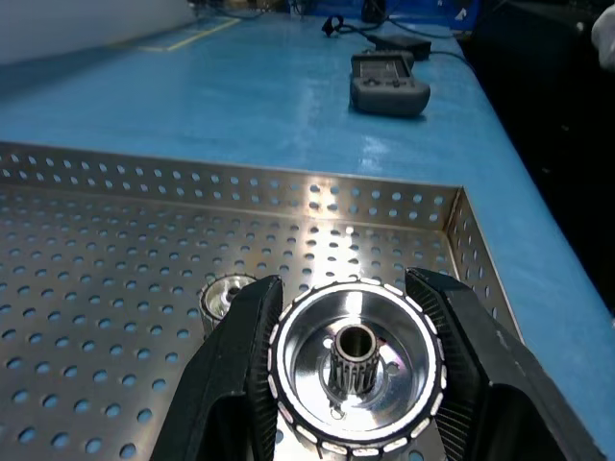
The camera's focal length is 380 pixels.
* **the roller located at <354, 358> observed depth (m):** 0.08
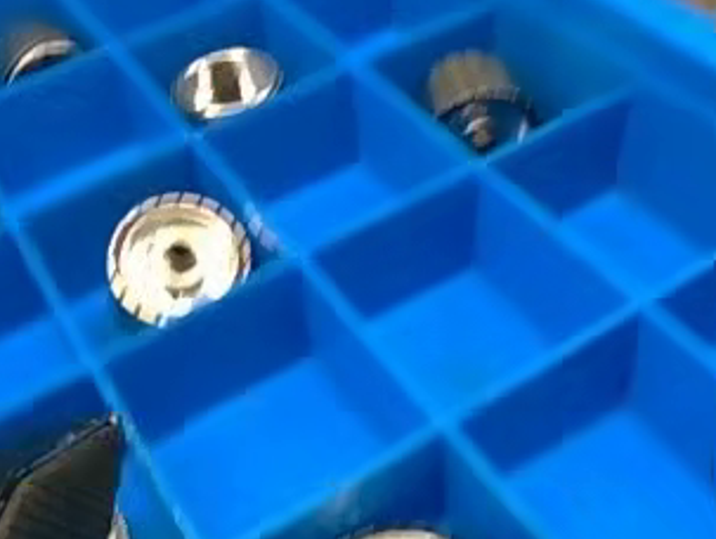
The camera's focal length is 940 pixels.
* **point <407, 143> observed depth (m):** 0.26
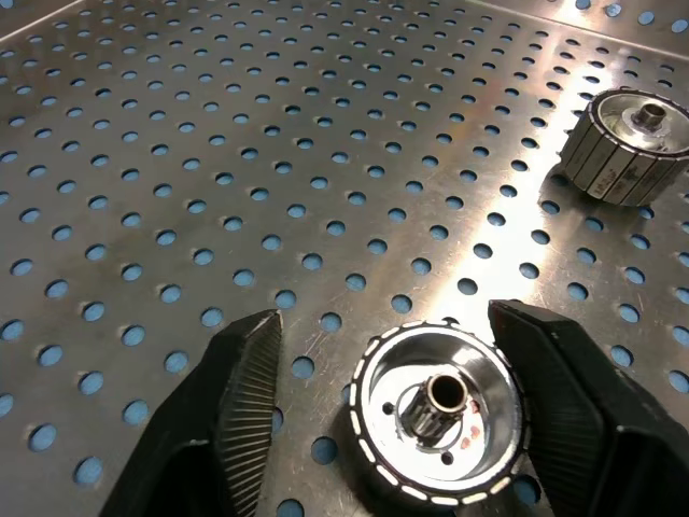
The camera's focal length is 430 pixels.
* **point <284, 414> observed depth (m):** 0.11
